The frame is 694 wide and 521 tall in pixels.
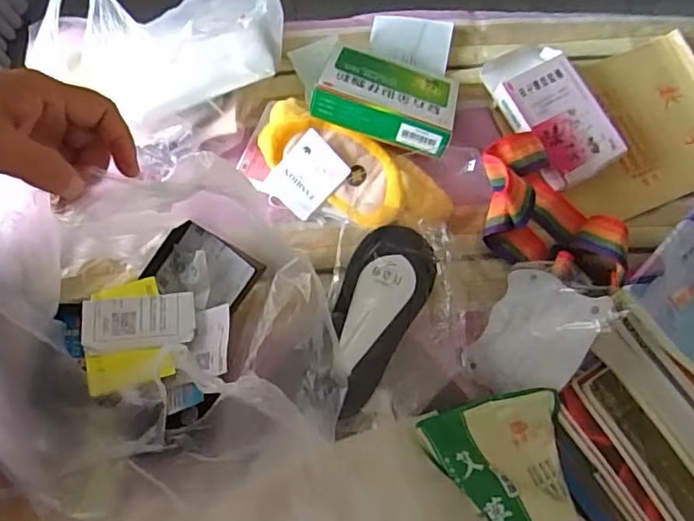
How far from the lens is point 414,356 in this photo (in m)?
0.549

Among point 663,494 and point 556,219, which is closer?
point 663,494

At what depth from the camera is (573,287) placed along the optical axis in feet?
1.504

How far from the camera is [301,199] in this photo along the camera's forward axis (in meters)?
0.620

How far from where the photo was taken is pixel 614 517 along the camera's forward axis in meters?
0.531

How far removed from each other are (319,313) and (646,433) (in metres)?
0.303

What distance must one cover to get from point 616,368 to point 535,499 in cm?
13.7

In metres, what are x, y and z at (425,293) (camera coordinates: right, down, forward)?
(0.078, 0.033, 0.552)

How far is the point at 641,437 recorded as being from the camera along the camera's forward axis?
480 millimetres

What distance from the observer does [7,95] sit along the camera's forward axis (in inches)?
11.60

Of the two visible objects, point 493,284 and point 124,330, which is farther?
point 493,284

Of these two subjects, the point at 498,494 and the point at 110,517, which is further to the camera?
the point at 498,494

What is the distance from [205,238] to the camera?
1.943 feet

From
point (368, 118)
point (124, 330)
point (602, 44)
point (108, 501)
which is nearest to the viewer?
point (108, 501)

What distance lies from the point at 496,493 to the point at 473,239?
0.265m

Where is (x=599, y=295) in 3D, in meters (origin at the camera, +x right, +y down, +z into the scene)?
(0.201, 0.028, 0.443)

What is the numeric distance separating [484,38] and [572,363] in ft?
1.364

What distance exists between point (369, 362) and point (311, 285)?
0.314 feet

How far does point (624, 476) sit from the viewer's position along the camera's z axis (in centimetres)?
48.8

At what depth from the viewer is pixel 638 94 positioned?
68.2 centimetres

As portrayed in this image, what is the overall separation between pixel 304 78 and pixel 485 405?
444mm

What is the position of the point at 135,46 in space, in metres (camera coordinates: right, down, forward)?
(-0.206, -0.208, 0.540)

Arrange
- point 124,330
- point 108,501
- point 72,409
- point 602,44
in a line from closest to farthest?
point 108,501 → point 72,409 → point 124,330 → point 602,44
